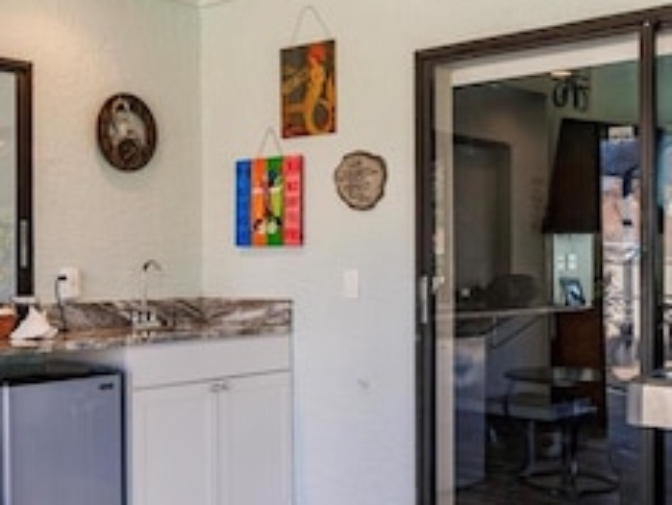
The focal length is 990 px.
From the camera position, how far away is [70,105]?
4387 mm

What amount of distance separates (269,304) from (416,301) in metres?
0.79

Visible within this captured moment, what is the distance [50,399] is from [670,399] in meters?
2.10

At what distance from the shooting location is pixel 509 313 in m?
4.17

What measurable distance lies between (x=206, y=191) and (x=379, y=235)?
1078 mm

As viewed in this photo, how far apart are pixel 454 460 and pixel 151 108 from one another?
2.16 metres

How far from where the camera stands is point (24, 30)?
422cm

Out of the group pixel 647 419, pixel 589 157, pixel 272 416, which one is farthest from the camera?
pixel 272 416

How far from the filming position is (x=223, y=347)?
4296mm

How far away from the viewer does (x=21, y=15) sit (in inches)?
166

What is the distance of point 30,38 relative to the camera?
4234mm

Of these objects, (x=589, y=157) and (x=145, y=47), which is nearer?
(x=589, y=157)

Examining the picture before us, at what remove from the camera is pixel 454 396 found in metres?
4.31

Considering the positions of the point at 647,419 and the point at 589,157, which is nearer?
the point at 647,419

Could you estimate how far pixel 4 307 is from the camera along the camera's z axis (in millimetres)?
3852

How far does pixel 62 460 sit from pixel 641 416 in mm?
2030

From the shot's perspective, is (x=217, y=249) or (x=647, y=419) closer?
(x=647, y=419)

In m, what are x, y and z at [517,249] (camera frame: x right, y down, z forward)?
(0.72, -0.01, 4.07)

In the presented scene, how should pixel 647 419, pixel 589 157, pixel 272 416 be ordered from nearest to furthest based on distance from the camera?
pixel 647 419, pixel 589 157, pixel 272 416

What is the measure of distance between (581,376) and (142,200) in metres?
2.15

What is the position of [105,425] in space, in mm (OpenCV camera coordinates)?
(-892, 667, 3753)

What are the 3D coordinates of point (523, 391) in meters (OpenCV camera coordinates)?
(0.78, 0.59, 4.26)

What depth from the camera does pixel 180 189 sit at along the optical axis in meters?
4.89
